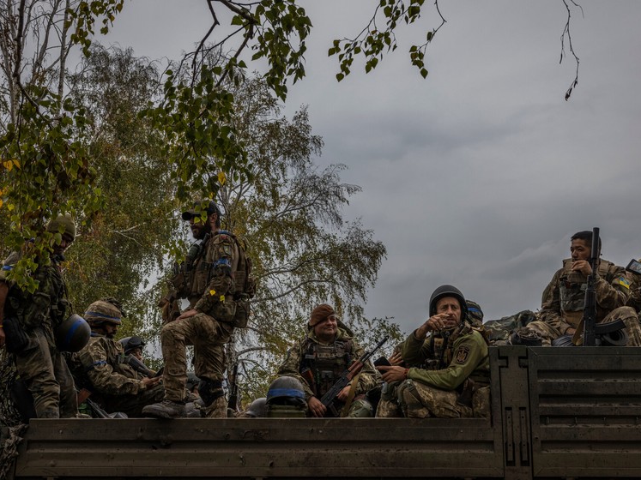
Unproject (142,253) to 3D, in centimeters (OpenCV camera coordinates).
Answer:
(-476, 35, 2394)

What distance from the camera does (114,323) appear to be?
26.0 feet

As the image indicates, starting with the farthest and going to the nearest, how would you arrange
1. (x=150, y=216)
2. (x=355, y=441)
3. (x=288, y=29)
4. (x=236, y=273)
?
1. (x=150, y=216)
2. (x=236, y=273)
3. (x=288, y=29)
4. (x=355, y=441)

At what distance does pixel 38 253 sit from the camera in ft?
18.7

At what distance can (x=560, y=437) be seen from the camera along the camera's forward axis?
448cm

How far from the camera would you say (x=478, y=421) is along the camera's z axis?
4.54 m

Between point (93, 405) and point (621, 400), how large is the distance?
12.8 feet

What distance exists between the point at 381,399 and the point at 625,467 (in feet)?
4.77

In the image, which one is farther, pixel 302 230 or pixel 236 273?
pixel 302 230

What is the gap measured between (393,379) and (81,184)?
2.73m

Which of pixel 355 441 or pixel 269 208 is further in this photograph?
pixel 269 208

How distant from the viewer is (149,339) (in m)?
20.7

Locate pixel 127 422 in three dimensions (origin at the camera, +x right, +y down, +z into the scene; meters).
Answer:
(-1.01, 0.95, 4.68)

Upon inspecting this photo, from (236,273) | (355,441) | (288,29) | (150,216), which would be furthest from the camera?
(150,216)

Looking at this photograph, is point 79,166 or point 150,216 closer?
point 79,166

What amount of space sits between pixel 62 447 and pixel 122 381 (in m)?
2.48

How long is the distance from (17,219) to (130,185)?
52.2ft

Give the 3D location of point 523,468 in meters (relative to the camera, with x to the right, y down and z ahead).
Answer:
(1.02, 1.15, 4.46)

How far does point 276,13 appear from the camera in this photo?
5.52 m

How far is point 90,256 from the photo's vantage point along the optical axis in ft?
60.9

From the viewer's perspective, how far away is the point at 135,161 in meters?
23.0

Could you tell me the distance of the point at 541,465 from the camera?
445 centimetres

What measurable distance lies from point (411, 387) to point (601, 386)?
100cm
